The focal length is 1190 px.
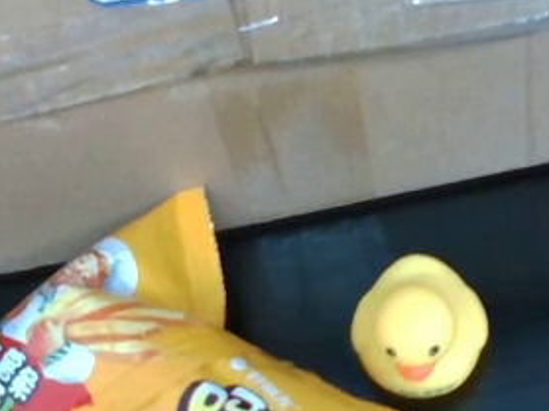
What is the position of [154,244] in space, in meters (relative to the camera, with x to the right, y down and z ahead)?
(-0.043, 0.014, 0.431)

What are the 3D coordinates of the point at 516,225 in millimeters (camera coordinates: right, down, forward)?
(93, 8, 463)

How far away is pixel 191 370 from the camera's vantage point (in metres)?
0.375

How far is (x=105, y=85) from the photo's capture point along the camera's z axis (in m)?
0.392

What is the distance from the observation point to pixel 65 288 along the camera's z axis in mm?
399

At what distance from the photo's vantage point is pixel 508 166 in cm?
46.9

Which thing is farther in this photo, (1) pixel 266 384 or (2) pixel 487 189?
(2) pixel 487 189

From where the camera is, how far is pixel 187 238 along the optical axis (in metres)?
0.443

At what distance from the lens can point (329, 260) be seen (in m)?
0.467

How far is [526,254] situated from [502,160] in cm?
3.8

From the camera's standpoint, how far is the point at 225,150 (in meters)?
0.436

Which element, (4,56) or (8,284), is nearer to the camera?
(4,56)

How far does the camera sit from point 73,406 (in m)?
0.368

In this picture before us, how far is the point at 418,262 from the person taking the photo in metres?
0.429

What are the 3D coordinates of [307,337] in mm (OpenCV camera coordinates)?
(13, 50, 449)

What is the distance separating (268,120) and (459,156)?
0.081 metres

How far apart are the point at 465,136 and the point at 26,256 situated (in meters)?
0.179

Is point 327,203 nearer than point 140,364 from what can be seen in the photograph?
No

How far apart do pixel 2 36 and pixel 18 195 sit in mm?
90

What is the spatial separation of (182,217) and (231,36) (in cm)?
9.1
